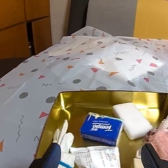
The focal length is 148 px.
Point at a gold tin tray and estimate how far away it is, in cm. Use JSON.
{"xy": [63, 103], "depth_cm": 35.7}
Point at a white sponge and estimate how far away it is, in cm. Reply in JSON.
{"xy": [132, 122], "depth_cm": 30.2}
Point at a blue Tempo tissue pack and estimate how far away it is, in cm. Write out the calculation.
Pixel: (101, 129)
Opposite edges: (82, 123), (119, 134)
Size in pixels = √((119 − 82)² + (134 − 123)²) = 39 px
Actual size ≈ 7.4 cm
Depth = focal length × actual size / size in pixels = 148 × 7.4 / 39 = 28.1 cm
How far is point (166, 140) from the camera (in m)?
0.19
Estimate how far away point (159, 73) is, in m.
0.56
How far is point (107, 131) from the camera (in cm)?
27.0
